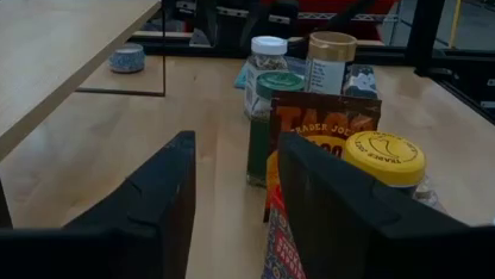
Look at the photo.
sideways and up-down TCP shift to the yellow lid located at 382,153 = right 0.099 metres; down 0.067 metres
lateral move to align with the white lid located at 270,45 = right 0.066 metres
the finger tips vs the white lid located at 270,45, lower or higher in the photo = lower
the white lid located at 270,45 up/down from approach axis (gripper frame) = down 0.062 metres
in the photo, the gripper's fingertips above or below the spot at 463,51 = below
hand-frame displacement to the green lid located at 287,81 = right 0.064 metres; down 0.065 metres; forward 0.240 metres
